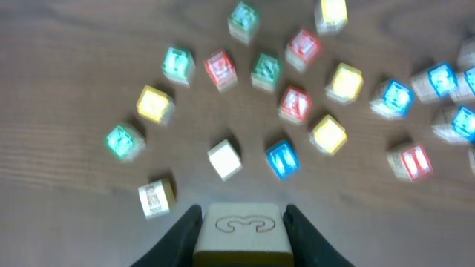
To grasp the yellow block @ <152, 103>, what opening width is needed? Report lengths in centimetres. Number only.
3.6
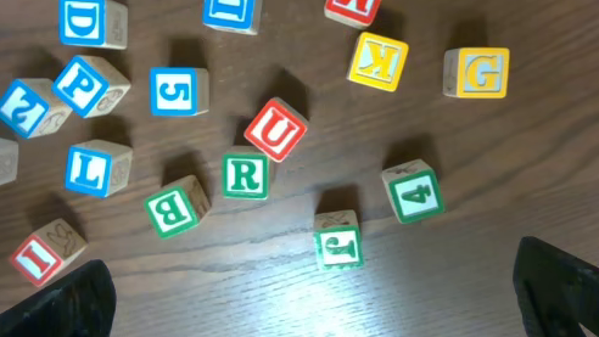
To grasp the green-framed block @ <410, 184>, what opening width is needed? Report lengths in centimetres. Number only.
3.1
